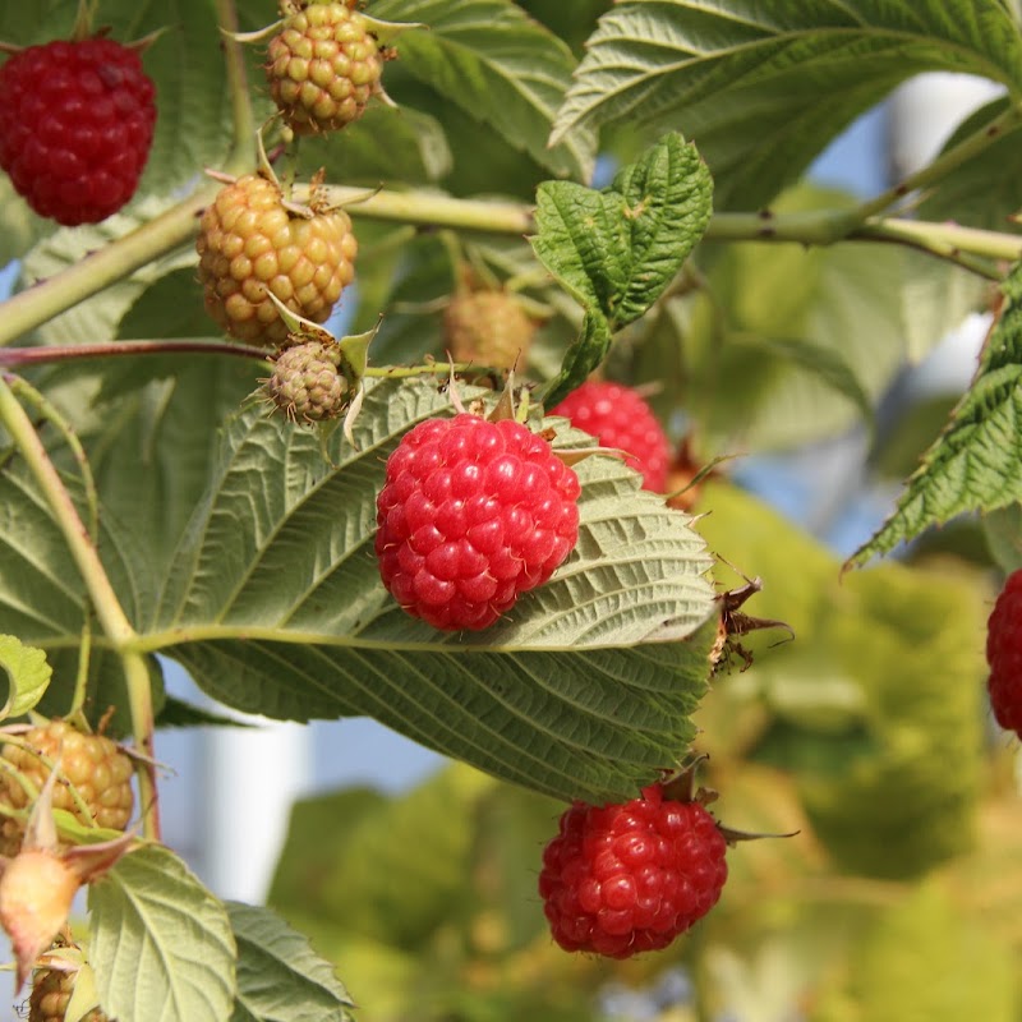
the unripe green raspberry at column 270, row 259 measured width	1.7 centimeters
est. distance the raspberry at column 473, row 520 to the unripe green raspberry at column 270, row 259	3.7 centimeters
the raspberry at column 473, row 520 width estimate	2.2 centimeters
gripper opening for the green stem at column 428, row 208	0.4 centimeters
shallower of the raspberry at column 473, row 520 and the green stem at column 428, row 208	the raspberry
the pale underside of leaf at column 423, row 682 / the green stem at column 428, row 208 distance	6.2 centimeters
